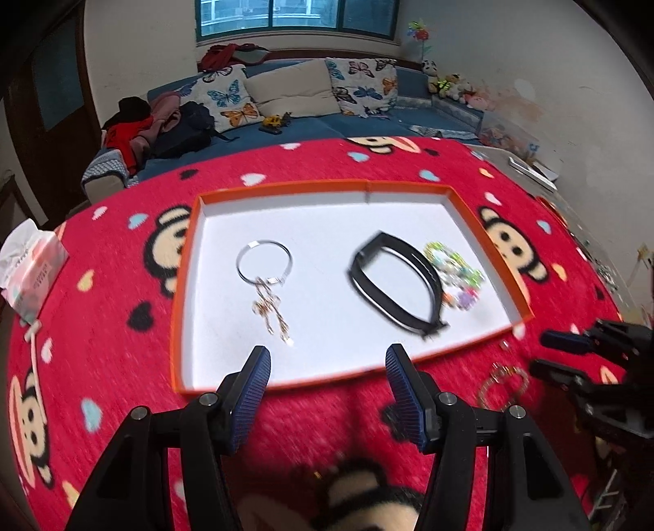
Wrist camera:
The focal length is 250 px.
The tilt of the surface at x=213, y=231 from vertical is 87°.
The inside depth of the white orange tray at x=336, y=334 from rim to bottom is 2.7 cm.
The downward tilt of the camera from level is 51°.
